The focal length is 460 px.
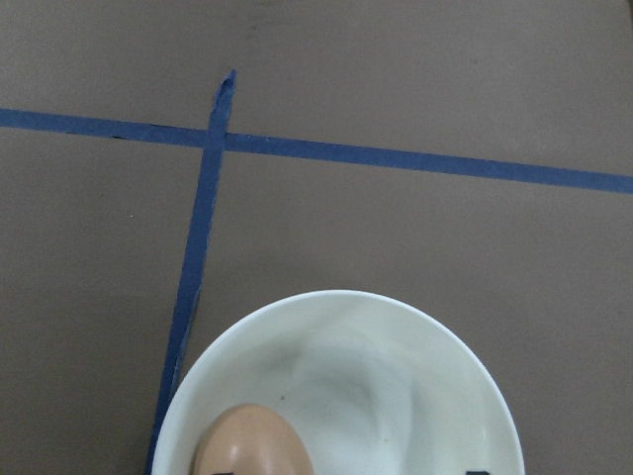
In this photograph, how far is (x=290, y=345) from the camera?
0.19m

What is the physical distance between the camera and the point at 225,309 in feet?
0.68

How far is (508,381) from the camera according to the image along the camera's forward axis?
205 millimetres

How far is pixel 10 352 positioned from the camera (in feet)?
0.64

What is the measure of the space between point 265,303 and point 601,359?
156 millimetres

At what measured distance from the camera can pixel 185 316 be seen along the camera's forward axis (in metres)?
0.20

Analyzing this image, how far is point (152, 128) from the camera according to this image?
0.754ft

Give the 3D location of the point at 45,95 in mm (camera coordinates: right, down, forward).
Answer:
(-136, -73, 231)

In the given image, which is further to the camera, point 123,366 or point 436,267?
point 436,267

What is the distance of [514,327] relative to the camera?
0.21m

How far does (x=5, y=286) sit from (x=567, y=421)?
255 mm

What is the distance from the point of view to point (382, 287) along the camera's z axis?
214mm

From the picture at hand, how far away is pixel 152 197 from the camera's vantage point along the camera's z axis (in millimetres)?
219

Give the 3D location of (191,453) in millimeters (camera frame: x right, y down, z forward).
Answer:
(-45, 76, 164)

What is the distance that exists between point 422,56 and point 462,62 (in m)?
0.02

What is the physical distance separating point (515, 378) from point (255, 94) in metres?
0.19

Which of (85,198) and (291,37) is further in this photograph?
(291,37)

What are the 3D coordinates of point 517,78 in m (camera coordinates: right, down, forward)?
(0.110, -0.088, 0.252)

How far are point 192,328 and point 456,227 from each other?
13.3 cm

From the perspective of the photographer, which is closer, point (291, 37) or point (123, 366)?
point (123, 366)

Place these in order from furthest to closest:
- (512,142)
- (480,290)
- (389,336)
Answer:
(512,142), (480,290), (389,336)

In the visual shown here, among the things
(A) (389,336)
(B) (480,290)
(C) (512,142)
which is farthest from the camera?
(C) (512,142)

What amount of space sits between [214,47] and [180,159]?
0.07 metres
